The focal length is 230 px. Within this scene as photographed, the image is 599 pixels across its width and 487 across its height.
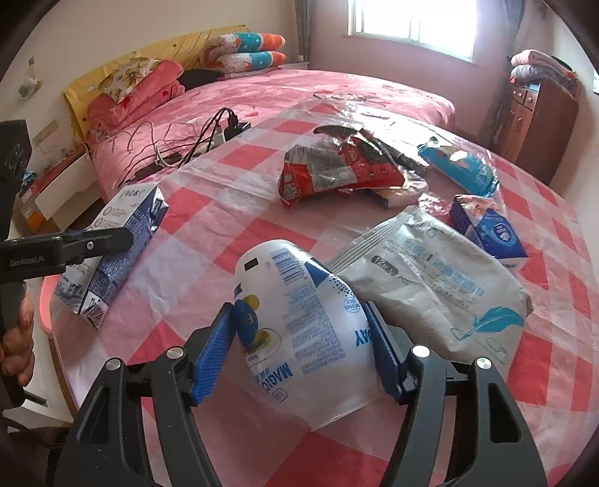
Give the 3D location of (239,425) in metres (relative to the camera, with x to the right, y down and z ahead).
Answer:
(-0.033, 0.092, 0.090)

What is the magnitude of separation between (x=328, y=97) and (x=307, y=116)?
1.795ft

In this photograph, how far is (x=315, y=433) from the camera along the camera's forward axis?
87 millimetres

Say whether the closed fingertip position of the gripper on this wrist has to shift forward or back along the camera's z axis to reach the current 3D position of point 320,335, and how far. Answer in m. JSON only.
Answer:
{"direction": "back", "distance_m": 0.041}

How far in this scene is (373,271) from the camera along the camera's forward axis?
0.128 m

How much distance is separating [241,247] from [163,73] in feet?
5.447

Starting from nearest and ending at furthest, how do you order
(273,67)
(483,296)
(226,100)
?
(483,296)
(226,100)
(273,67)

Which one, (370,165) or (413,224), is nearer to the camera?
(413,224)

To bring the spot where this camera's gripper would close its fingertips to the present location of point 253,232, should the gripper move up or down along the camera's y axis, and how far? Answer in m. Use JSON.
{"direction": "up", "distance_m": 0.049}

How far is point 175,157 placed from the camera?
0.509m

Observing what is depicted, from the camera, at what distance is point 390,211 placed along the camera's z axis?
18.5 centimetres

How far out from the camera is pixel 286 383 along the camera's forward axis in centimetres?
8.2

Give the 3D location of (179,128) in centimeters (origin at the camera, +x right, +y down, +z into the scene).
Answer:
(-45.6, -44.5, 69.0)

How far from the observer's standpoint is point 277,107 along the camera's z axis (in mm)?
704

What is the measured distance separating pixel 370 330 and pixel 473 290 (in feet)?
0.242

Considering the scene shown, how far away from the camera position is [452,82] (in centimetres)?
147.5

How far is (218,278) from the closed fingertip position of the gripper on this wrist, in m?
0.063

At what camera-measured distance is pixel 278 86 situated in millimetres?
968

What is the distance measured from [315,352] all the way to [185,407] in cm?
5.3

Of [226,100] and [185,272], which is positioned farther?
[226,100]

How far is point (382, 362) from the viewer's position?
3.10 inches

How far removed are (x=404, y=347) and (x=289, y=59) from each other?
3.077 m

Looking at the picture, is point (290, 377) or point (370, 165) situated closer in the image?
point (290, 377)

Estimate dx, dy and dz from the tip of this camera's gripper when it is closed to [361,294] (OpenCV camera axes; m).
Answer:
(0.032, -0.011, -0.006)

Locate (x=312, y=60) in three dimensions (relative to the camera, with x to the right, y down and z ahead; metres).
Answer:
(0.123, -2.348, 2.181)

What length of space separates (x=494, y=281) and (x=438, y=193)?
127 mm

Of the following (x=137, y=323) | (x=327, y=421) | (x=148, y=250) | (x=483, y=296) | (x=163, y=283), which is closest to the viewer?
(x=327, y=421)
